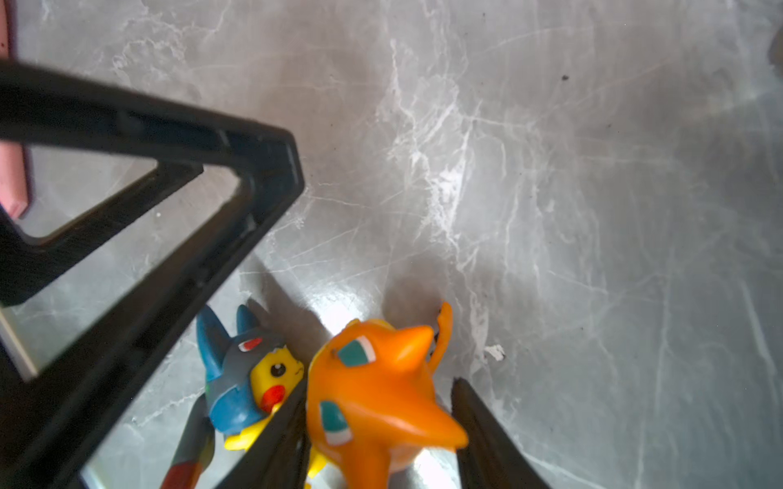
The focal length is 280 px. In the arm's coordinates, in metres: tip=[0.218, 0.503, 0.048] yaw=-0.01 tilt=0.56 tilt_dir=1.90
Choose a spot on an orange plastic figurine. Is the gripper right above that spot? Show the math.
Orange plastic figurine: pixel (376, 416)
Spot straight below the gripper: (378, 393)
Error right in the image ~ 0.005 m
Error up in the image ~ 0.007 m (measured parallel to the ground, though from here the point appears below the landing spot)
Image right, in the arm's axes = (cos(yaw), sin(yaw)) = (cos(-0.01), sin(-0.01)) = (1.000, -0.010)
Image up, in the arm's axes = (-sin(yaw), cos(yaw)) = (0.010, 1.000)
Move = error right * image right + error up * image up = 0.005 * (1.000, -0.010) + 0.007 * (0.010, 1.000) = (0.005, 0.007) m
Goal = tip + move = (0.218, 0.503) + (0.005, 0.007) = (0.223, 0.510) m
Length of the move = sqrt(0.005**2 + 0.007**2) = 0.009 m
Lined up (within 0.02 m)? 0.009 < 0.02, so yes
